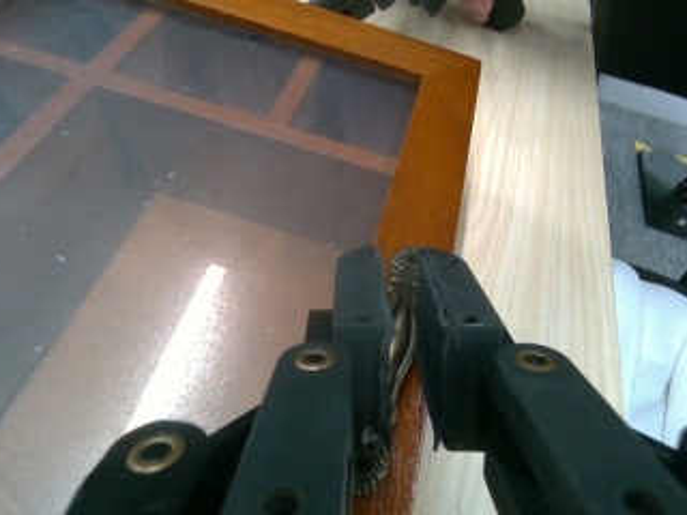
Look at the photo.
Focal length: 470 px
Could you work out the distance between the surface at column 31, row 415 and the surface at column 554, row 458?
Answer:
About 117 mm.
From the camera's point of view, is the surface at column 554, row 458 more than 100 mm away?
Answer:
No.
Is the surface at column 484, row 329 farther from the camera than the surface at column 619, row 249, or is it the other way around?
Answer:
The surface at column 619, row 249.
